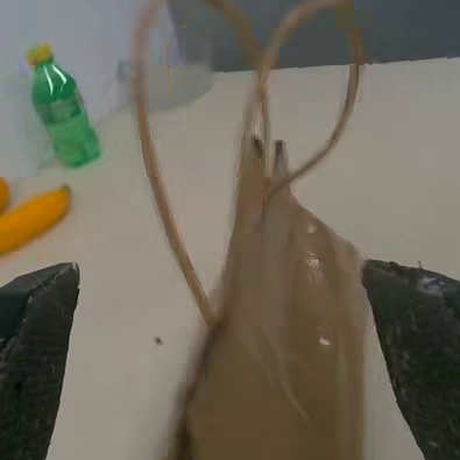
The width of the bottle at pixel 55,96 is 6 cm.
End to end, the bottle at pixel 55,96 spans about 16 cm.
